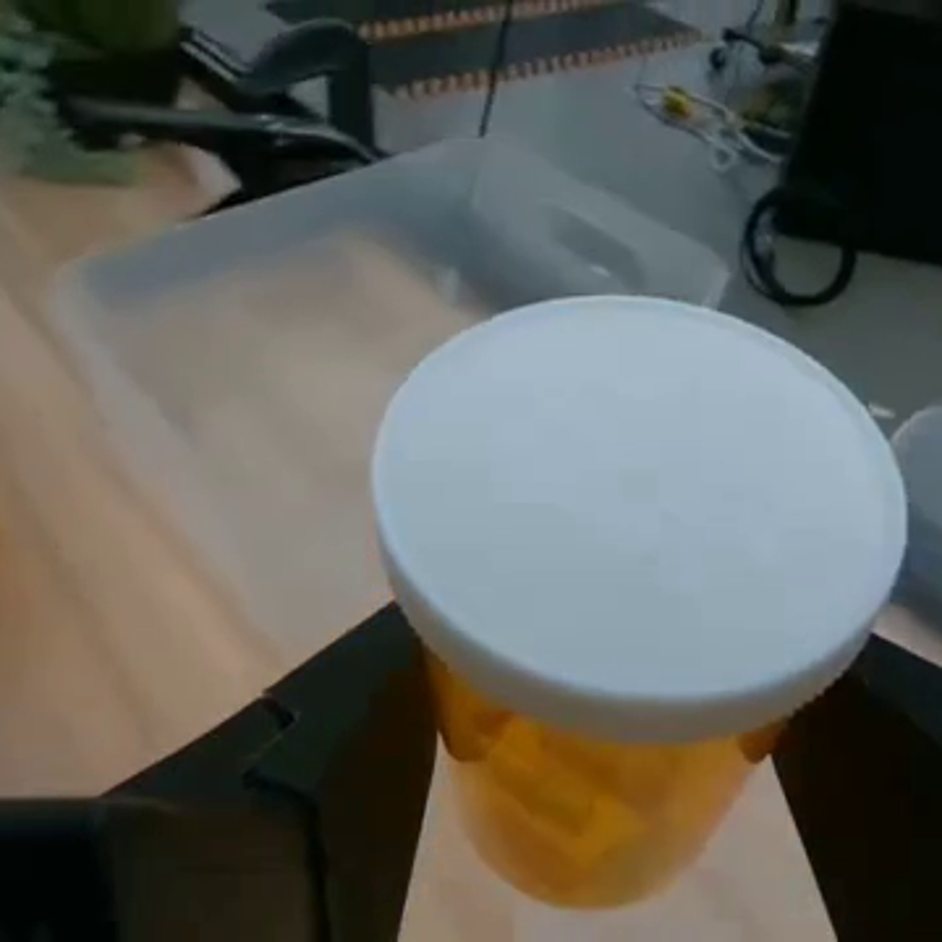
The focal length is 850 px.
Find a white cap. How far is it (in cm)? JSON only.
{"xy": [642, 498], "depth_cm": 7.0}
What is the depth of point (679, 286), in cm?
31.8
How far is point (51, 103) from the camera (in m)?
0.438
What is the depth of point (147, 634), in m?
0.267
